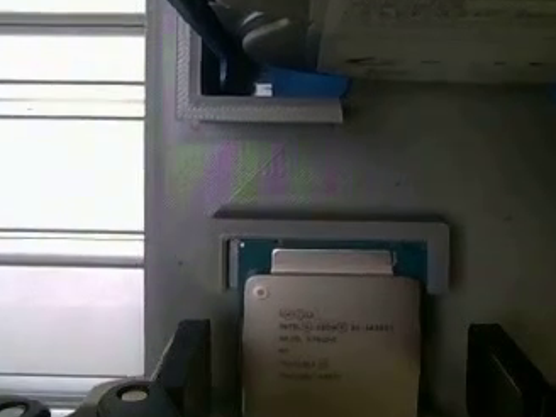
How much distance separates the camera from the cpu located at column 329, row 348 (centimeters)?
16.1 cm.
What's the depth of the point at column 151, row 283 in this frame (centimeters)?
17.4 cm.
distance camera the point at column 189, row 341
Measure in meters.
0.140 m.
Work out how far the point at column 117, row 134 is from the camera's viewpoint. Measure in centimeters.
17.6 cm.
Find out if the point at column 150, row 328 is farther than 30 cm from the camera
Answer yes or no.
No.
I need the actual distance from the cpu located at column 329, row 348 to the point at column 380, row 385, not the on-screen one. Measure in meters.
0.015 m.
